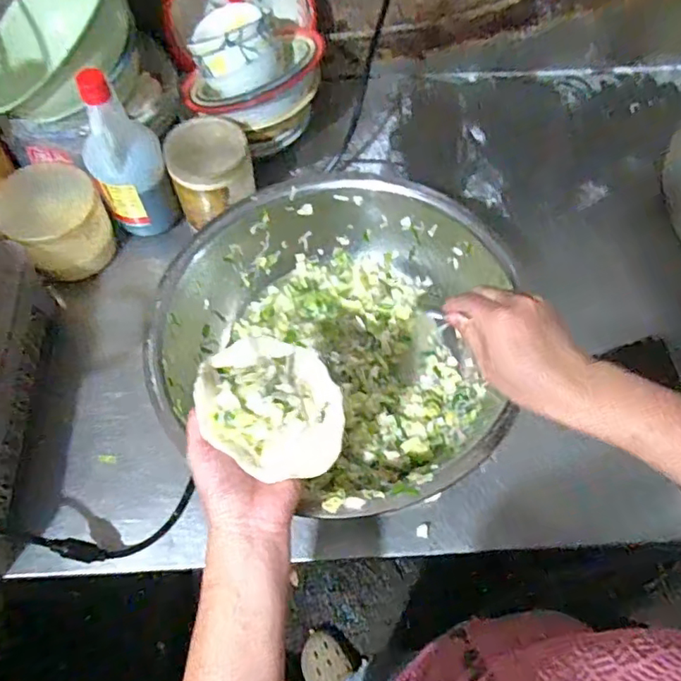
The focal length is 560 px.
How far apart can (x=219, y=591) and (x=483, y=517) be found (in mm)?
322

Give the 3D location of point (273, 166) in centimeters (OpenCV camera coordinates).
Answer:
(-10.4, -26.9, 86.2)

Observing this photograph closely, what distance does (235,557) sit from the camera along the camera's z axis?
1.286ft

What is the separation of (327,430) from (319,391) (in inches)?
1.22

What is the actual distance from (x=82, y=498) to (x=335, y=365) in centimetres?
30.9

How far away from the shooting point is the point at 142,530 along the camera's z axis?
1.930 feet

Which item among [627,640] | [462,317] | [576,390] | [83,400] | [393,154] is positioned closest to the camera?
[627,640]

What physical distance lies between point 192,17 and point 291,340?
465 mm

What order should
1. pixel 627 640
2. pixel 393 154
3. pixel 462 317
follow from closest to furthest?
pixel 627 640
pixel 462 317
pixel 393 154

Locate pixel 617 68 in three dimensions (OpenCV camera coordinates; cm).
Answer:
(43.9, -43.2, 88.4)

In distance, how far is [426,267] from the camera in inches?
26.53

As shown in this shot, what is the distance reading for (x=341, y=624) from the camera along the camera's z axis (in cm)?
132.3

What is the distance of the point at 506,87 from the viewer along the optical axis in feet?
2.894

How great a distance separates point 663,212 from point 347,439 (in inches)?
22.05

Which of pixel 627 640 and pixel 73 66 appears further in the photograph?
pixel 73 66

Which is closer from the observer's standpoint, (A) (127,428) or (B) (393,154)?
(A) (127,428)

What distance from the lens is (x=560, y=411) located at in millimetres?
400

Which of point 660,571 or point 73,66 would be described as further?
point 660,571

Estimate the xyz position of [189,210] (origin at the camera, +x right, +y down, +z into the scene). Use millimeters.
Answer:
(-195, -168, 719)

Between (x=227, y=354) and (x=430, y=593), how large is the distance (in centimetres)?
104.4

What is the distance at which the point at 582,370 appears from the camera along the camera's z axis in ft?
1.290

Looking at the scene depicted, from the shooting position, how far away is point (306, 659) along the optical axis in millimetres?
1246

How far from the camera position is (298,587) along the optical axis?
4.480 feet
